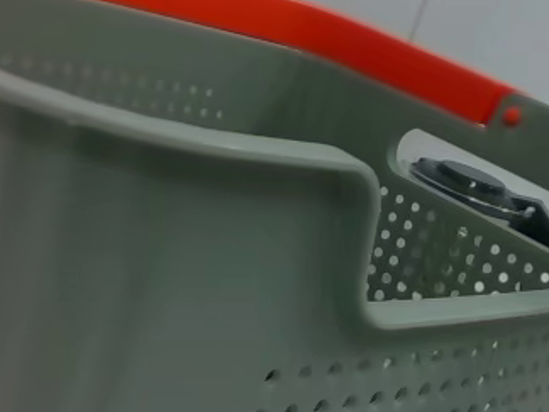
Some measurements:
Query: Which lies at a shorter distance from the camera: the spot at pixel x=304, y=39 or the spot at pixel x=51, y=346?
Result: The spot at pixel x=51, y=346.
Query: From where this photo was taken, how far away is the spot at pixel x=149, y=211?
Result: 176 millimeters.
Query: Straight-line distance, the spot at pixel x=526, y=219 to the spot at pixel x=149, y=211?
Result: 492 millimeters.
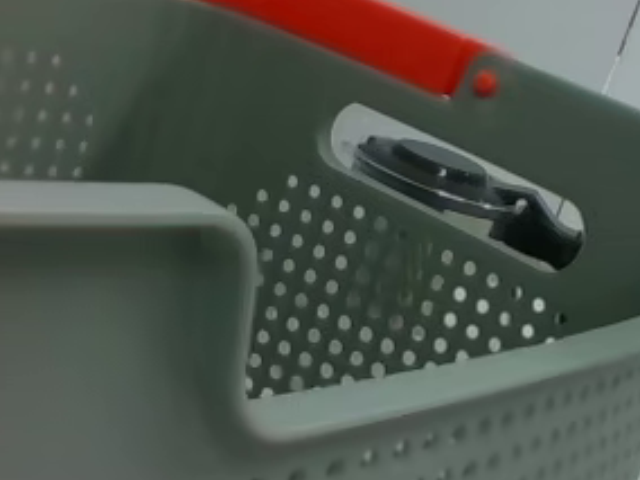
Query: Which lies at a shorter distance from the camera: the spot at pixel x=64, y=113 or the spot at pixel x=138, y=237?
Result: The spot at pixel x=138, y=237.
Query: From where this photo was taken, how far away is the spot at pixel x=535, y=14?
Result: 832 millimeters.
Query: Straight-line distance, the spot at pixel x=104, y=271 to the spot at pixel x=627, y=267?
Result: 294 millimeters.
